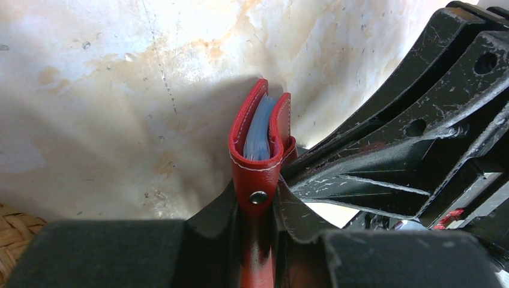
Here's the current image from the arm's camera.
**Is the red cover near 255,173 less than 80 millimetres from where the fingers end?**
Yes.

